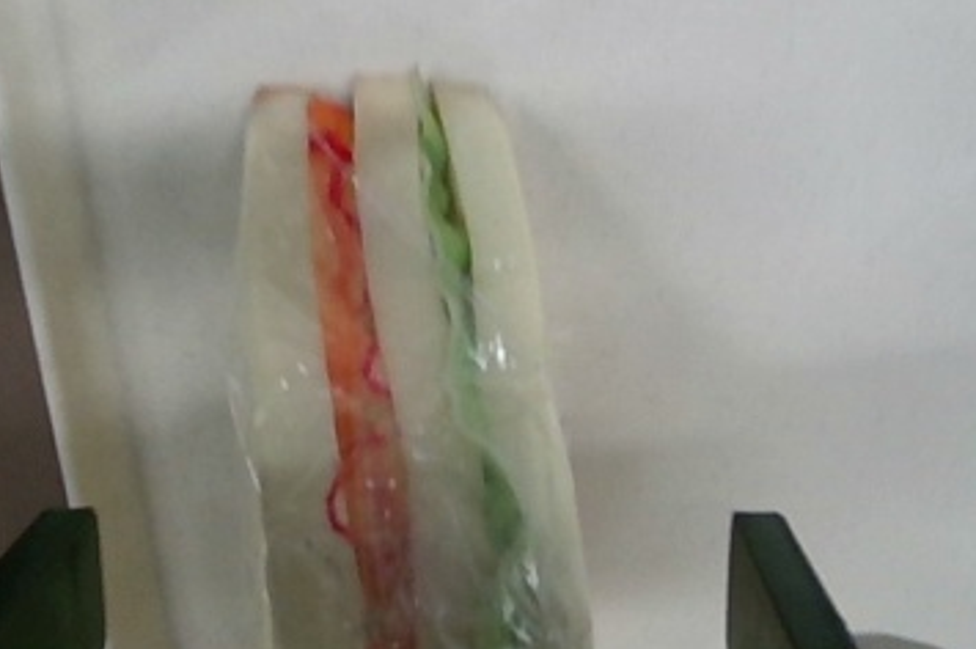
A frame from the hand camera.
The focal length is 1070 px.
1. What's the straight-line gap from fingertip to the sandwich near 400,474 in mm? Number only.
13
